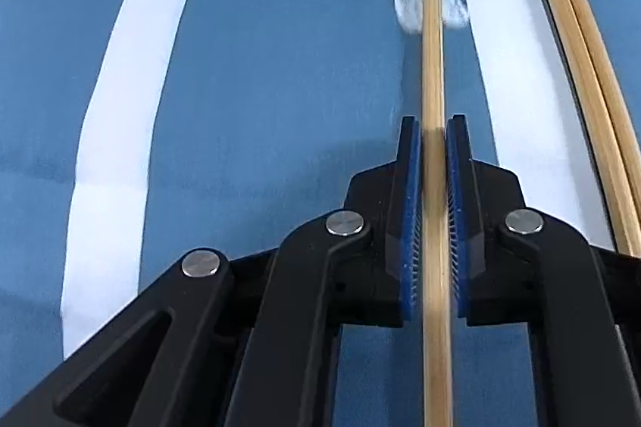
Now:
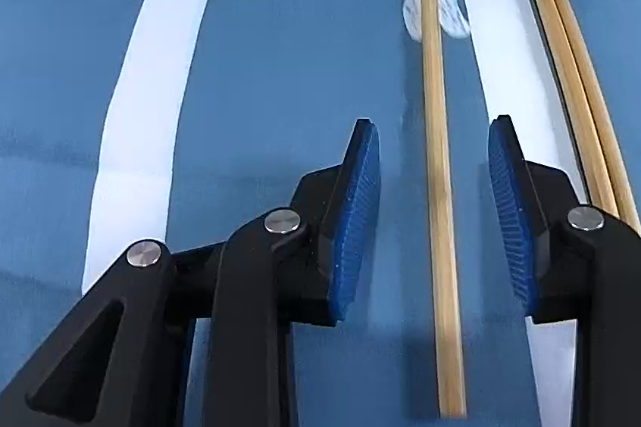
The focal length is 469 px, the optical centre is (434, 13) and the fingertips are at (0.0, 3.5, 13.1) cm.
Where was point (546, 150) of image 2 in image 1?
[554, 143]
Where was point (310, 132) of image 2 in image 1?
[292, 132]
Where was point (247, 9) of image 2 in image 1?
[229, 5]
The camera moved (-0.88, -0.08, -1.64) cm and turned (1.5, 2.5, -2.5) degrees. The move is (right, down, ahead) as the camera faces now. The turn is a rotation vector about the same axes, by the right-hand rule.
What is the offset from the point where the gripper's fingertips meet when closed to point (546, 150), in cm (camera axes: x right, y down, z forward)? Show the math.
Same point in image 1: (554, 143)
Lens distortion: small
Corrected for the turn = (554, 143) rotated by (-1.5, -2.5, 2.5) degrees = (527, 160)
Shift in x = 527 - 546 = -19 px
Pixels from centre = 527 - 434 = 93 px
Depth = (focal length * move right - pixels from centre * move ahead) / shift = (469 * (-0.88) - 93 * (-1.64)) / (-19) = (-412.72 - (-152.52)) / (-19) = -260.2 / (-19) = 13.7 cm
Right of the camera ~ 3.4 cm
Down from the camera ~ 4.2 cm
From the fingertips = (right, down, depth) - fingertips = (3.4, 4.2, 13.7) - (0.0, 3.5, 13.1) = (3.4, 0.7, 0.6) cm
Would closing now pinch that exact spot? maybe
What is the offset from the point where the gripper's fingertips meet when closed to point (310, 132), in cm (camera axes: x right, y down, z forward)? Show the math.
Same point in image 1: (292, 132)
Lens distortion: small
Corrected for the turn = (292, 132) rotated by (-1.5, -2.5, 2.5) degrees = (263, 140)
Shift in x = 263 - 310 = -47 px
Pixels from centre = 263 - 434 = -171 px
Depth = (focal length * move right - pixels from centre * move ahead) / shift = (469 * (-0.88) - (-171) * (-1.64)) / (-47) = (-412.72 - 280.44) / (-47) = -693.16 / (-47) = 14.7 cm
Right of the camera ~ -4.1 cm
Down from the camera ~ 3.9 cm
From the fingertips = (right, down, depth) - fingertips = (-4.1, 3.9, 14.7) - (0.0, 3.5, 13.1) = (-4.1, 0.4, 1.6) cm
Would closing now pinch that exact spot? no
